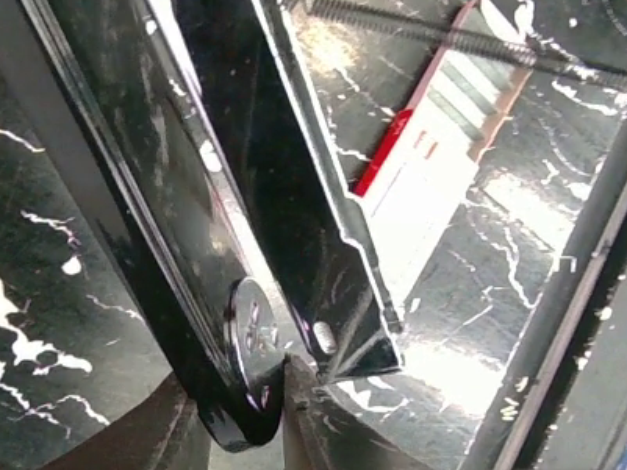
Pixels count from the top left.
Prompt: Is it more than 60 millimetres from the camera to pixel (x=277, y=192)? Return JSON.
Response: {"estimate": true}

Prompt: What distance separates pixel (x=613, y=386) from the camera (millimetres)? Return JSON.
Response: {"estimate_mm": 325}

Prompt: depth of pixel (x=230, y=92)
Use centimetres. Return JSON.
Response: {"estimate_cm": 11.4}

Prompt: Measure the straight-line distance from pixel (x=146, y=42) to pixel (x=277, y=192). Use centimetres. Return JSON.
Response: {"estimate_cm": 3.9}

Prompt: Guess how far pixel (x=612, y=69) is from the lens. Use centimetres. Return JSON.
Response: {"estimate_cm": 31.5}

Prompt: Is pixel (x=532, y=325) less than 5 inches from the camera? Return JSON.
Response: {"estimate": false}

